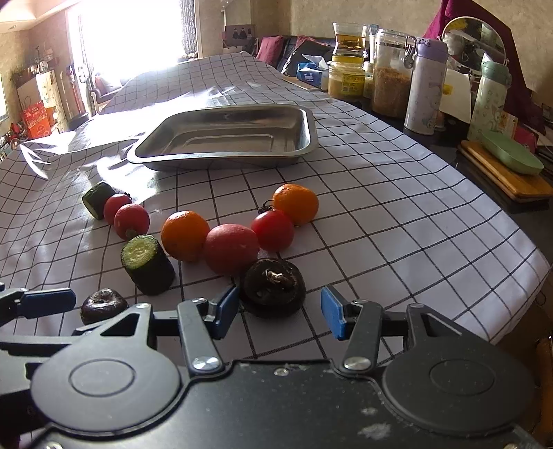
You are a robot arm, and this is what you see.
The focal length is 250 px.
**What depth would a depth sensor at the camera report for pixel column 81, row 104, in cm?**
approximately 277.6 centimeters

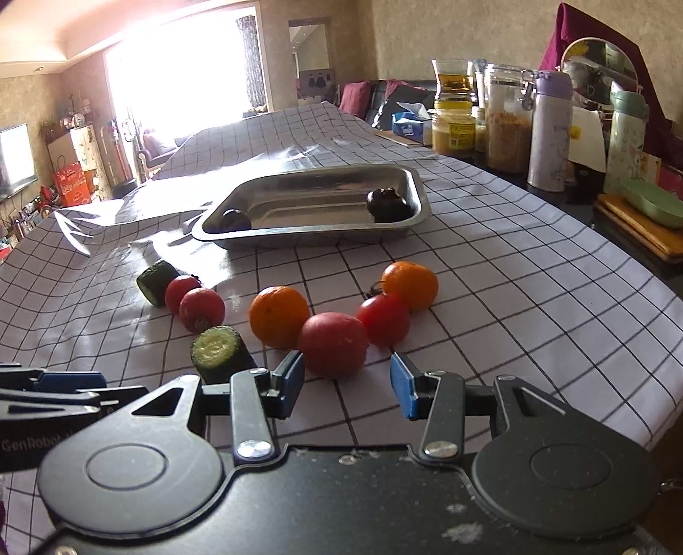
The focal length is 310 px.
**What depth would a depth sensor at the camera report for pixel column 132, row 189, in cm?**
approximately 315.7 centimeters

